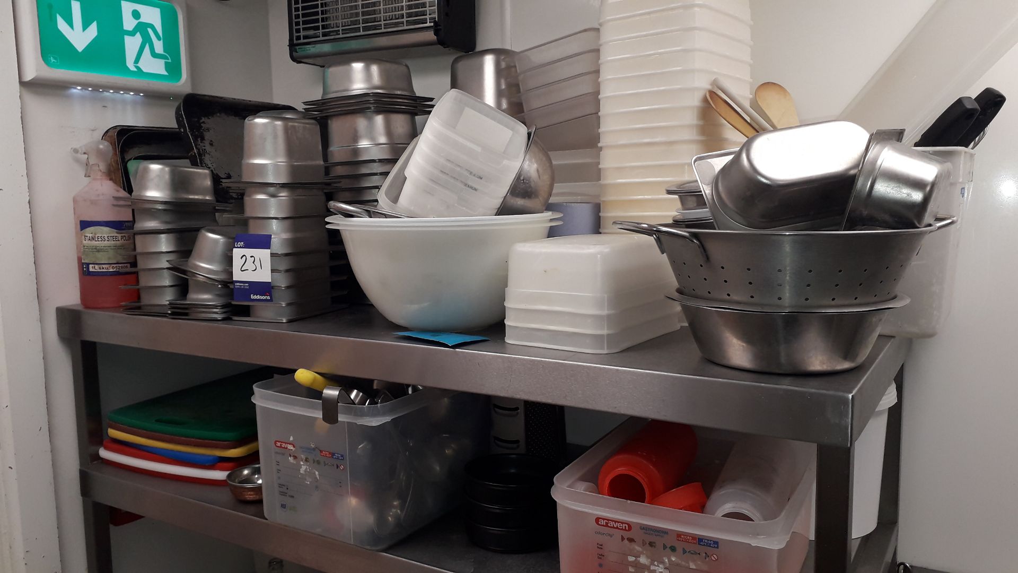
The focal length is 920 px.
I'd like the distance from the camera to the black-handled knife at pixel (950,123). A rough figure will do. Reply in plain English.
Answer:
It's about 1.3 metres away.
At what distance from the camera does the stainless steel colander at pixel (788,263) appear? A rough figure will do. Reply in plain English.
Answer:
It's 1.1 metres away.
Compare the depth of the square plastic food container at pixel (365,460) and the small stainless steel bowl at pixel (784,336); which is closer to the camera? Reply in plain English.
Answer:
The small stainless steel bowl, by the look of it.
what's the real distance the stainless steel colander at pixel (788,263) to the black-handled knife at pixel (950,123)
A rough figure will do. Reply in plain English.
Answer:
It's about 0.4 metres.
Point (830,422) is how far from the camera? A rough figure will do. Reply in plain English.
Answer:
Point (830,422) sits about 1.1 metres away.
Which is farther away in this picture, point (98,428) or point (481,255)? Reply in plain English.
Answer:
Point (98,428) is the farther one.
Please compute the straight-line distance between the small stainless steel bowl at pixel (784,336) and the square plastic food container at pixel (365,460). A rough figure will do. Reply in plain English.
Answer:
~0.7 metres
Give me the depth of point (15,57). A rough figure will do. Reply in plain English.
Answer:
Somewhere near 1.8 metres.
